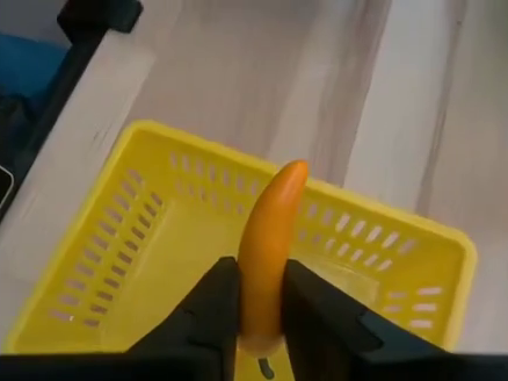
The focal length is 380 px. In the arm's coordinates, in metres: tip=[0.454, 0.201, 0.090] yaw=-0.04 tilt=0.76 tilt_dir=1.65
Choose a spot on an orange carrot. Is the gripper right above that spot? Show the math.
Orange carrot: at (268, 244)
Going straight down, the gripper lands at: (261, 275)
Gap right in the picture ≈ 0.003 m
Gap up in the picture ≈ 0.004 m
Picture right, in the arm's axes = (cos(yaw), sin(yaw)) = (cos(-0.04), sin(-0.04)) = (0.999, -0.040)
Picture up, in the arm's axes = (-sin(yaw), cos(yaw)) = (0.040, 0.999)
Move = gap right × picture right + gap up × picture up = 0.003 × (0.999, -0.040) + 0.004 × (0.040, 0.999) = (0.003, 0.004) m
New position = tip + move = (0.454, 0.201) + (0.003, 0.004) = (0.457, 0.205) m
Distance to move = √(0.003² + 0.004²) = 0.005 m
Lined up (within 0.02 m)? 0.005 < 0.02, so yes
